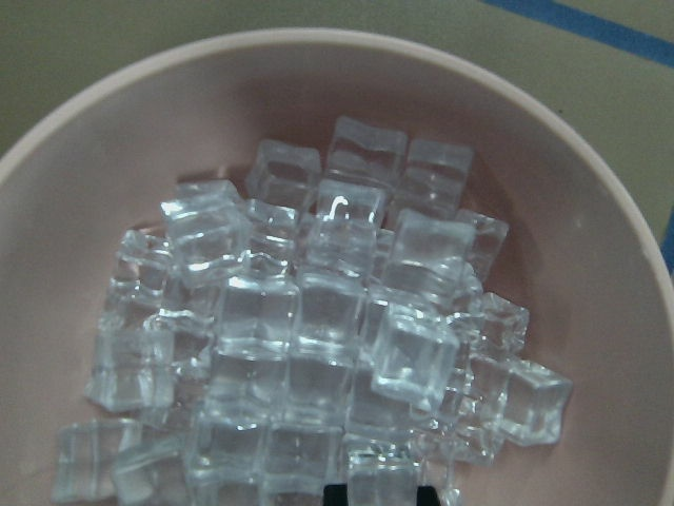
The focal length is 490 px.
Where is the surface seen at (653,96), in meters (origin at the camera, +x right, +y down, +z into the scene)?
(0.143, -0.070, 0.220)

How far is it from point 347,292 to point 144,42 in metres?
0.139

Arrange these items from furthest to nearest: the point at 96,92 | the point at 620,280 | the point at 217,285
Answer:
the point at 217,285 > the point at 620,280 > the point at 96,92

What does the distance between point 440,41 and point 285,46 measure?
0.391 ft

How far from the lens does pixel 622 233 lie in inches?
5.06

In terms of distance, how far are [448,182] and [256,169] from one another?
2.57 inches

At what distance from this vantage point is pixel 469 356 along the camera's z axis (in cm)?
17.3

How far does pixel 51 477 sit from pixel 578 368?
0.176m

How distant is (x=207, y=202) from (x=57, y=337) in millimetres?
66

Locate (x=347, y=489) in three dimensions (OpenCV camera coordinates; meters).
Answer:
(0.003, 0.073, 0.148)

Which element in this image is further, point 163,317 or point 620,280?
point 163,317

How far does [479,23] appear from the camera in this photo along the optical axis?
211 mm

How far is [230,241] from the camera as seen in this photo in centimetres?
16.1

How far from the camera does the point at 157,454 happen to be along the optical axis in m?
0.159

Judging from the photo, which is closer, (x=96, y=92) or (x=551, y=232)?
(x=96, y=92)

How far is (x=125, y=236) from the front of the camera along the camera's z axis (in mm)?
167

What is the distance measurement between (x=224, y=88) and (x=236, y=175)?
4.7 centimetres

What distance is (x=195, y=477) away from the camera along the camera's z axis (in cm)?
15.9

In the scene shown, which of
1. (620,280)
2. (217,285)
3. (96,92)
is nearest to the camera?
(96,92)

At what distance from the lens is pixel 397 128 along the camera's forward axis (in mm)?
153

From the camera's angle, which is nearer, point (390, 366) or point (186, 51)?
point (186, 51)

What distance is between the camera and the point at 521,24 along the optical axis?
8.35 inches

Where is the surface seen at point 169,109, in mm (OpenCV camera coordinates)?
(-45, -38, 128)
